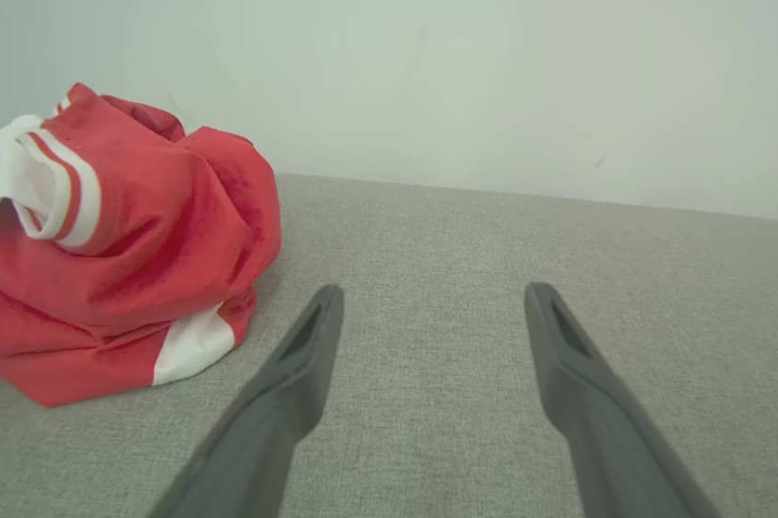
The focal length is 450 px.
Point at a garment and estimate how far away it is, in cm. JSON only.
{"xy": [87, 231], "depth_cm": 16.8}
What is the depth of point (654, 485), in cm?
6.1
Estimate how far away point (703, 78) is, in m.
0.566
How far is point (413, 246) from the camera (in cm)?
33.1
